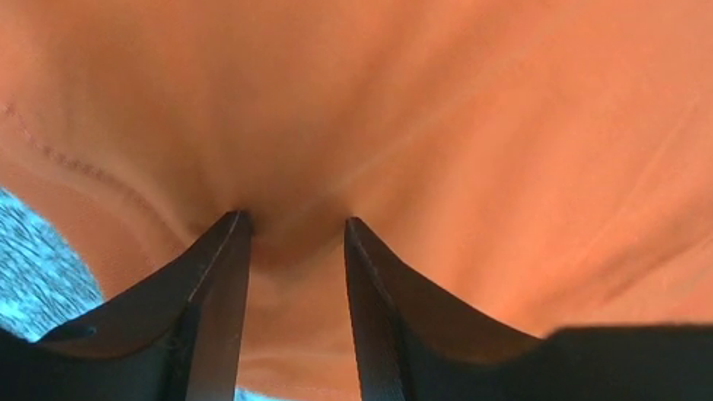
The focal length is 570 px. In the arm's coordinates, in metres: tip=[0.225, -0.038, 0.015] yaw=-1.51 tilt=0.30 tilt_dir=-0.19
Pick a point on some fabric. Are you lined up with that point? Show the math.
Fabric: at (473, 28)
Spot straight below the gripper: (291, 218)
Gap right in the picture: about 0.041 m
Gap up in the picture: about 0.052 m
Picture right, in the arm's axes = (cos(yaw), sin(yaw)) = (cos(-1.51), sin(-1.51)) = (0.061, -0.998)
Picture up, in the arm's axes = (-sin(yaw), cos(yaw)) = (0.998, 0.061)
Move = gap right * picture right + gap up * picture up = 0.041 * (0.061, -0.998) + 0.052 * (0.998, 0.061) = (0.054, -0.038) m
Target = tip + move = (0.225, -0.038) + (0.054, -0.038) = (0.279, -0.076) m
Length of the move = sqrt(0.054^2 + (-0.038)^2) = 0.066 m
Lined up (within 0.02 m)? 0.066 >= 0.02, so no
